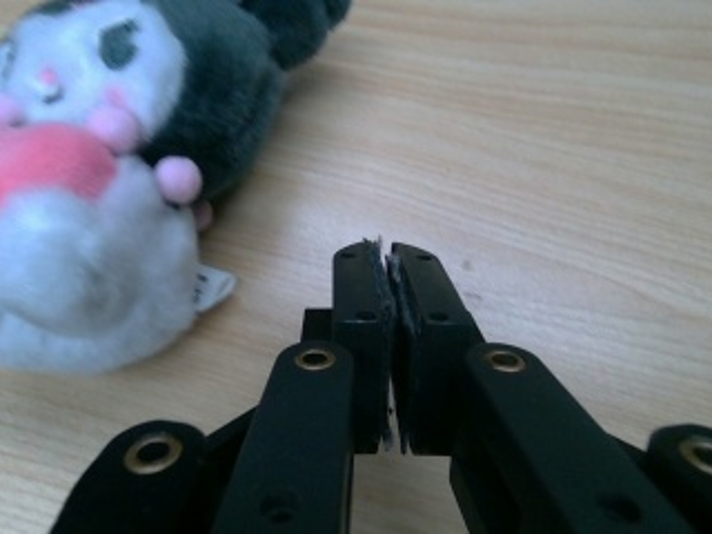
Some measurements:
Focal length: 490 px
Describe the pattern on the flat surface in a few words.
Fine, light wood grain

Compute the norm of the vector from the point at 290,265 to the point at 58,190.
6.2 centimetres

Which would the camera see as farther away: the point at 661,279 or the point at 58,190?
The point at 661,279

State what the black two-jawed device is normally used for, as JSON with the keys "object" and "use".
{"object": "gripper", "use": "grasping and holding objects"}

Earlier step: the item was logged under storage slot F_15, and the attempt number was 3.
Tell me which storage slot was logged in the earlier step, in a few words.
Storage slot F_15

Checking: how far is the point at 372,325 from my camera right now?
7.7 centimetres

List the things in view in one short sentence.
Soft plush in black, white and pink lies on a light wooden surface beside a black gripper.

